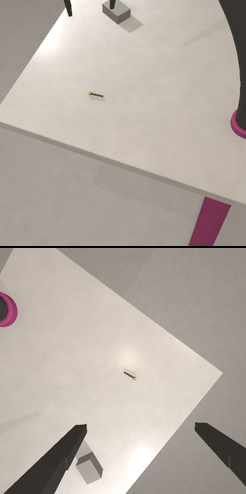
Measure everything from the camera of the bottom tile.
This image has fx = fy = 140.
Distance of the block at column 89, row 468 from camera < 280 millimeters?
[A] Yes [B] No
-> [B]
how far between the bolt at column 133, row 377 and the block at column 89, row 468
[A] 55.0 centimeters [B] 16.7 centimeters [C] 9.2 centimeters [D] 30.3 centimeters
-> [D]
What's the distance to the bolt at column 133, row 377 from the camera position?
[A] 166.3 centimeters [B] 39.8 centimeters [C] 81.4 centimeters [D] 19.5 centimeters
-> [B]
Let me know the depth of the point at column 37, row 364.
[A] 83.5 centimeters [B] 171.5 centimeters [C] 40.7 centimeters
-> [C]
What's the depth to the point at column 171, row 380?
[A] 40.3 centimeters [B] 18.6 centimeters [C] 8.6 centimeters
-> [A]
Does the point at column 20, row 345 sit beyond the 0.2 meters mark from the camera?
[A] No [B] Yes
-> [B]
